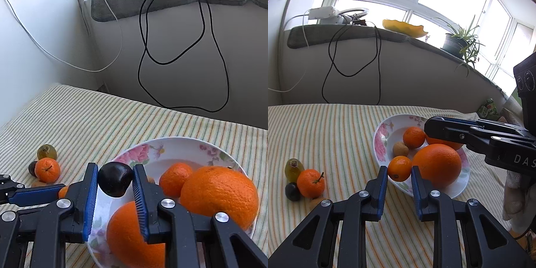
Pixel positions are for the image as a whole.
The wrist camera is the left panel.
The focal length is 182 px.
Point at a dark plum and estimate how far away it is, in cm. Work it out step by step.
Pixel: (114, 179)
Edge pixels: (99, 170), (129, 186)
Span in pixels = sqrt((129 - 99)**2 + (186 - 170)**2) = 34 px
True span ~ 2.2 cm
Depth = focal length * true span / span in pixels = 182 * 2.2 / 34 = 11.8 cm
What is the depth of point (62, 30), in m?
0.46
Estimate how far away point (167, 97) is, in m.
0.53
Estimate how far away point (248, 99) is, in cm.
36.9
